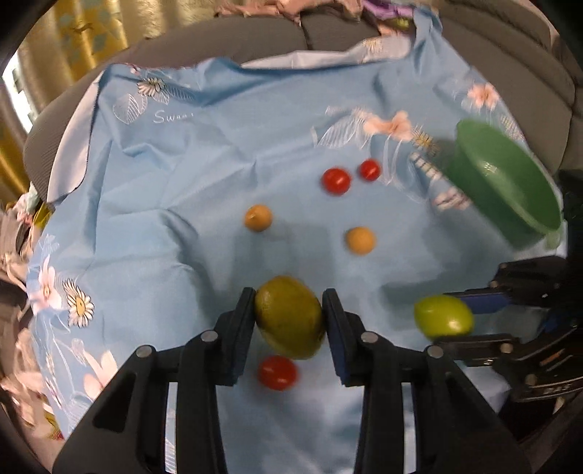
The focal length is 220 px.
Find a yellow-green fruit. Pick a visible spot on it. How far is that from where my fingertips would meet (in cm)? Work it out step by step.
Where the fingertips would meet: pixel (292, 296), depth ≈ 13.1 cm
Yellow-green fruit: pixel (288, 311), depth ≈ 9.8 cm
Ahead = object depth - fingertip depth = 9.8 - 13.1 = -3.3 cm
Right of the fingertips ≈ -0.2 cm
Down from the fingertips ≈ -0.2 cm
Total distance = sqrt(ahead^2 + right^2 + down^2) = sqrt((-3.3)^2 + (-0.2)^2 + (-0.2)^2) = 3.3 cm
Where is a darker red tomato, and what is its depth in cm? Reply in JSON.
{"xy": [369, 170], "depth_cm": 23.7}
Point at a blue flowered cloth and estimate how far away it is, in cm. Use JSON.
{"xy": [146, 249], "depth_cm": 17.6}
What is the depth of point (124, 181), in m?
0.26
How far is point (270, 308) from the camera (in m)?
0.10
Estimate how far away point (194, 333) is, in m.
0.14
